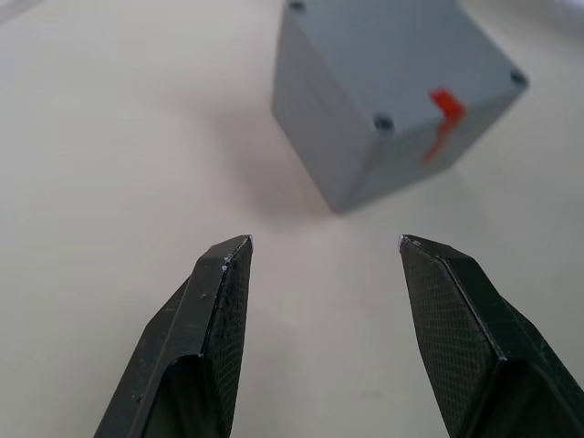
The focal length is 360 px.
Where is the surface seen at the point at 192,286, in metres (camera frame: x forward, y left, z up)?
(0.068, 0.019, -0.013)

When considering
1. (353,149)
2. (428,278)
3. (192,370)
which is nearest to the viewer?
(192,370)

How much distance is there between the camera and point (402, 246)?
0.10 meters

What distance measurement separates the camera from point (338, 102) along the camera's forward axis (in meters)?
0.13

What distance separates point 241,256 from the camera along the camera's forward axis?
8.2cm

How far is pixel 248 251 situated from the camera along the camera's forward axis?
3.63 inches

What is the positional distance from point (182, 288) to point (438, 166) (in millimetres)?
147

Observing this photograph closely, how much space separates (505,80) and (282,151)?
0.334 ft

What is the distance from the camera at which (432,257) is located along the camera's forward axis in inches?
3.05

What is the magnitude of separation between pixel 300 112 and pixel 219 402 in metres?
0.13

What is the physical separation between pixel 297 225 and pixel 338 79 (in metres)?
0.06

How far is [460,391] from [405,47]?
0.13 metres

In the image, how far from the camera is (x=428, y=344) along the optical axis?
79 millimetres

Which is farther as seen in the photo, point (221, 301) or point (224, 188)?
point (224, 188)

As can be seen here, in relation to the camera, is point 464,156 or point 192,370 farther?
point 464,156

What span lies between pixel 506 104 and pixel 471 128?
1.7cm

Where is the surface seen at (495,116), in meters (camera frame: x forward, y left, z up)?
(0.156, -0.089, 0.045)

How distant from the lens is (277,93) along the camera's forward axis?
17.6 cm

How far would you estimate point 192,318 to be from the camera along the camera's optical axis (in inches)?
2.43

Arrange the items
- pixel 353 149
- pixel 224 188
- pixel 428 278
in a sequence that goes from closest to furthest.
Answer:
pixel 428 278, pixel 353 149, pixel 224 188

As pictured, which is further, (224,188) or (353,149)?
(224,188)

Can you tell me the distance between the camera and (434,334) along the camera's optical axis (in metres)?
0.08

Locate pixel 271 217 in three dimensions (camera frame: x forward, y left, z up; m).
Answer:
(0.163, 0.010, 0.000)
